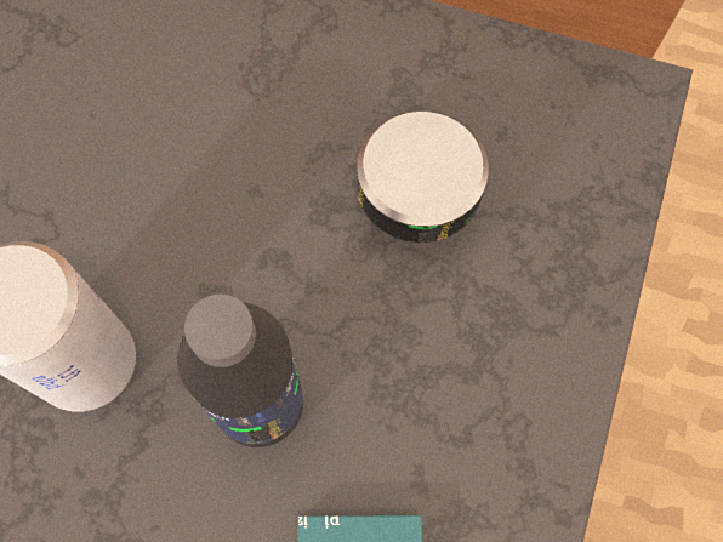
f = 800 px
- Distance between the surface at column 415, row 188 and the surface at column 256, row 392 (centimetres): 19.3
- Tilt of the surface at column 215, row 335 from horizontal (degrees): 0
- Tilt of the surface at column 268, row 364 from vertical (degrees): 25
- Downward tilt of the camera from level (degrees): 69
